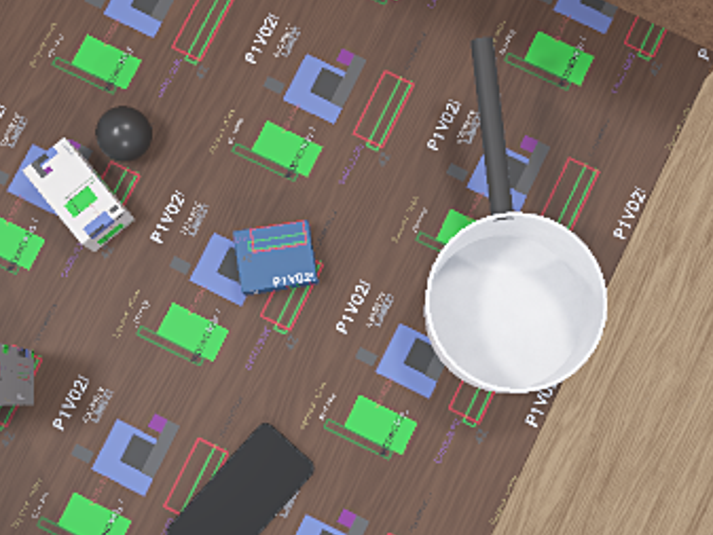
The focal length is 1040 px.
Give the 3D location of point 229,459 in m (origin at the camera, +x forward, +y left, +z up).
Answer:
(1.042, 0.127, -0.194)

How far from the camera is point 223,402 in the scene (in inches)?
41.70

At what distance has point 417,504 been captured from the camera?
1040mm

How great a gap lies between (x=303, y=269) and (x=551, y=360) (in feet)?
0.879

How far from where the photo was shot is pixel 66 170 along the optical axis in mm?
1049

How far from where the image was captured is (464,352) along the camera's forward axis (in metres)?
1.057

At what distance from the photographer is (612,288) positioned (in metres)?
2.009

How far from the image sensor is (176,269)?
1.081 metres

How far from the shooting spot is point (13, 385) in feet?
3.303

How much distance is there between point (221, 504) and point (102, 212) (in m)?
0.314

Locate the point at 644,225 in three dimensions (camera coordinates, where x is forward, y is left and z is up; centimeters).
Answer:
(202.7, -56.3, 8.2)

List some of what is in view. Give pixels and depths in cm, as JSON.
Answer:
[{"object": "pot", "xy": [510, 280], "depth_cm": 106.7}, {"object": "box", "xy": [276, 256], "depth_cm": 105.2}]

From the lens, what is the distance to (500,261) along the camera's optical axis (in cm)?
107.0
